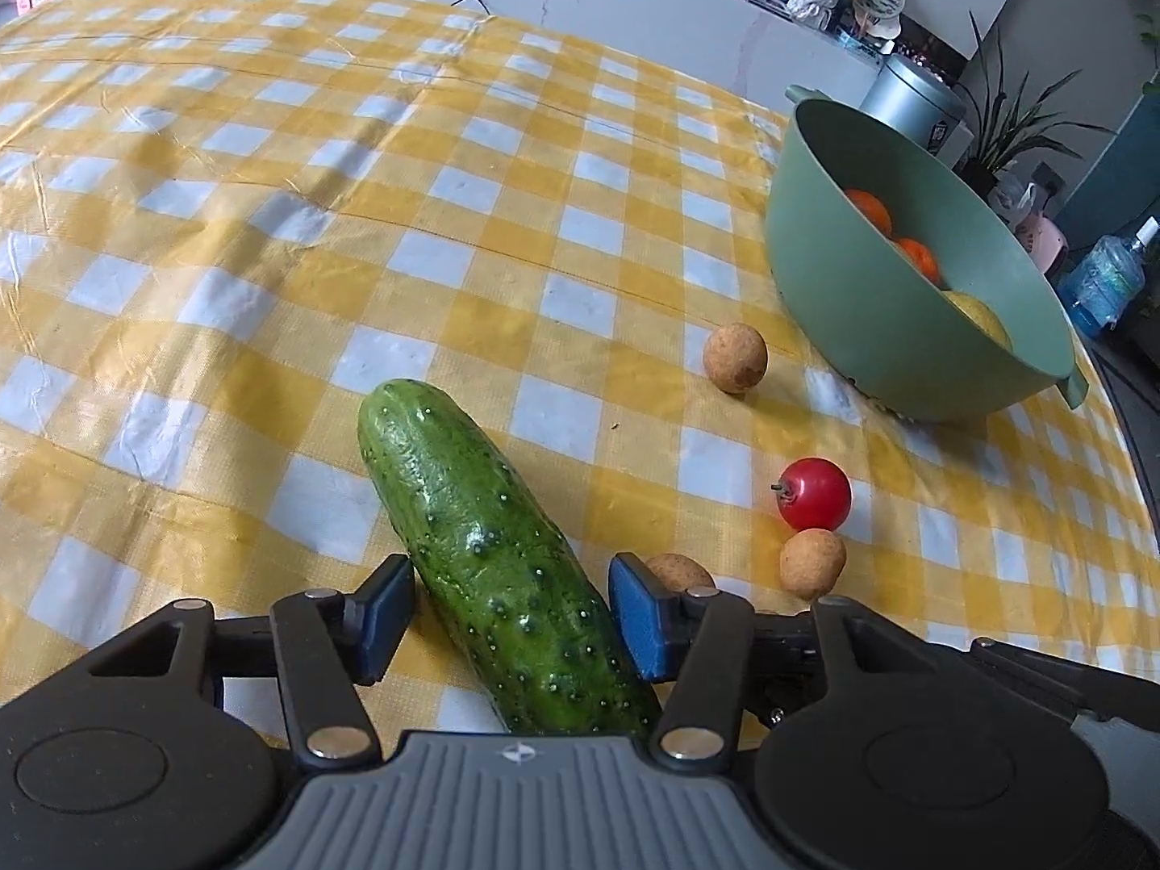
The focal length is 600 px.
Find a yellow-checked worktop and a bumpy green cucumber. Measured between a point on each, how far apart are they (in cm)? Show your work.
Yellow-checked worktop: at (191, 207), depth ~ 22.6 cm
Bumpy green cucumber: at (499, 563), depth ~ 13.4 cm
Difference across the image ~ 18.9 cm
Depth difference = 22.6 - 13.4 = 9.2 cm
Total distance = sqrt(difference across the image**2 + depth difference**2) = sqrt(18.9**2 + 9.2**2) = 21.0 cm
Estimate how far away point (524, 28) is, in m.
0.411
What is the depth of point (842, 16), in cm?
128.3
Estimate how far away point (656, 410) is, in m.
0.223
